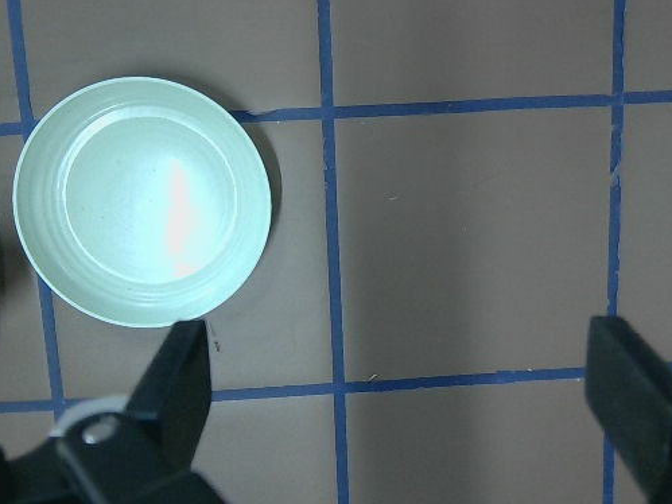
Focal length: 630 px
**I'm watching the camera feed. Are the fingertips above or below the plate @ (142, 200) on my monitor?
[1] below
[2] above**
[1] below

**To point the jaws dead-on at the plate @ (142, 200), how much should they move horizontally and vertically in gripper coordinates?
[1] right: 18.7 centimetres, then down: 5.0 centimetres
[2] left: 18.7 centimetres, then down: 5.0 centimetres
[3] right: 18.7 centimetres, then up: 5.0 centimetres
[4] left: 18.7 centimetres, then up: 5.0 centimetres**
[2] left: 18.7 centimetres, then down: 5.0 centimetres

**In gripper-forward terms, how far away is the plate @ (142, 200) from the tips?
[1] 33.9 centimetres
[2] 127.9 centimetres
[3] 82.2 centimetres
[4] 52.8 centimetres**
[1] 33.9 centimetres

